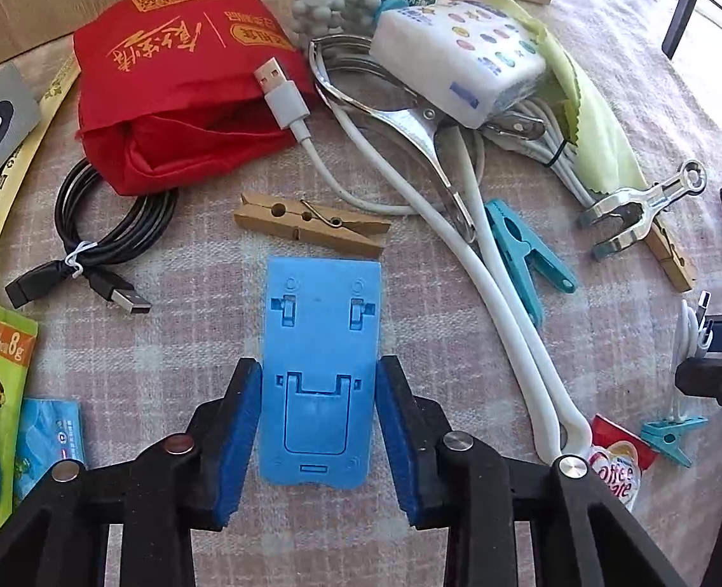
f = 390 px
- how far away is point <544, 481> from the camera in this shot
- It's roughly 7 centimetres from the lens.
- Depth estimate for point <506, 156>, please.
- The depth is 17 centimetres.
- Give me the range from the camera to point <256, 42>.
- The camera is 13 centimetres from point <256, 42>.
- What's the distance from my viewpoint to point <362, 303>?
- Looks like 12 centimetres.
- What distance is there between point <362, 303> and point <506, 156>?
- Roughly 11 centimetres.
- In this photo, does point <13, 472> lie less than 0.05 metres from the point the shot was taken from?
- Nope
